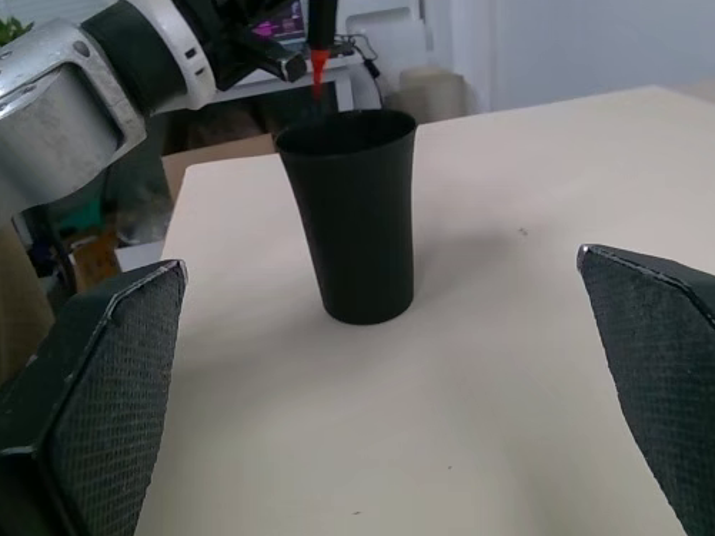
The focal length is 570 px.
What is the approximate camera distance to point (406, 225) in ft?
1.037

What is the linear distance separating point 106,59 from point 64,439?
0.205m

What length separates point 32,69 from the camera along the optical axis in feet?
0.676

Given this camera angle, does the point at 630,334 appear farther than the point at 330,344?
No

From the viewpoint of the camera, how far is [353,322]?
345 mm

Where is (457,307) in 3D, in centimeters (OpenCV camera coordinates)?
(6.1, 2.4, 35.1)

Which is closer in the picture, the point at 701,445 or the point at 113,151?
the point at 701,445

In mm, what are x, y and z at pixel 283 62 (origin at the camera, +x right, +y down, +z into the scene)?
(-34, -93, 248)

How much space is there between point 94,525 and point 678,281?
0.080 meters

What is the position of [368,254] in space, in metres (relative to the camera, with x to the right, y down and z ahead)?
(0.006, -0.008, 0.313)

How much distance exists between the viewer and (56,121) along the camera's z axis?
0.211 m

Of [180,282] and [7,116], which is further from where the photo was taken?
[7,116]

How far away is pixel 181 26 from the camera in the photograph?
22.6 centimetres

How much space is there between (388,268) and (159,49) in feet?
0.546

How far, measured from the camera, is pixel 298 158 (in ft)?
0.872

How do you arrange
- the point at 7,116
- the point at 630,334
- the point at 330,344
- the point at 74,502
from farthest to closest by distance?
the point at 330,344, the point at 7,116, the point at 630,334, the point at 74,502

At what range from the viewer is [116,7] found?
0.740ft

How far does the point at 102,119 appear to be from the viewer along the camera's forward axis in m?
0.228

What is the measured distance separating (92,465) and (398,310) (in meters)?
0.286

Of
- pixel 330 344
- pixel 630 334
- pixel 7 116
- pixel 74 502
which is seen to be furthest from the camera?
pixel 330 344

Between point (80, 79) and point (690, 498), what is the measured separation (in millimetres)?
234

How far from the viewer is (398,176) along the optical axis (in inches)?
11.29
